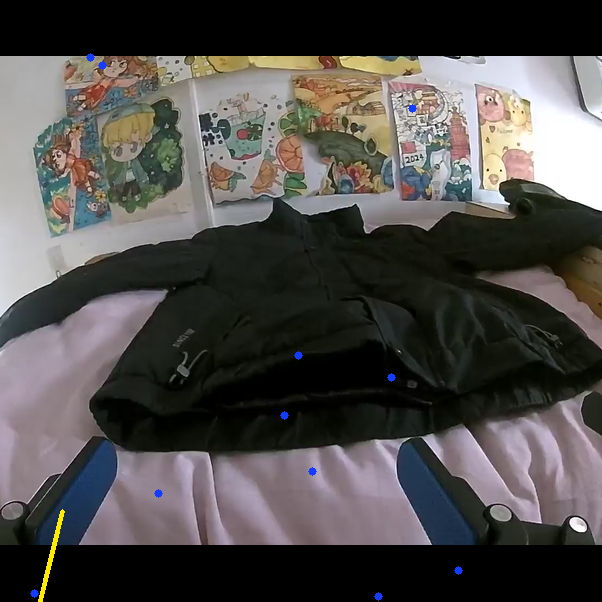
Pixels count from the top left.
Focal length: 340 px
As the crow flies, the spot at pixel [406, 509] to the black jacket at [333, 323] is 13.1 cm.
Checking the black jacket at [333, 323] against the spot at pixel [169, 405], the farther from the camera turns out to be the black jacket at [333, 323].
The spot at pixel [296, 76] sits 77.4 cm from the camera.
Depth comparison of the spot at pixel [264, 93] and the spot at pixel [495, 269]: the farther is the spot at pixel [264, 93].
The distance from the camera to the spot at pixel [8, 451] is 16.3 cm.
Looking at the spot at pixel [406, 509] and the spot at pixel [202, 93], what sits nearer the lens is the spot at pixel [406, 509].
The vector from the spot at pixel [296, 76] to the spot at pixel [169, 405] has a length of 90.8 cm.
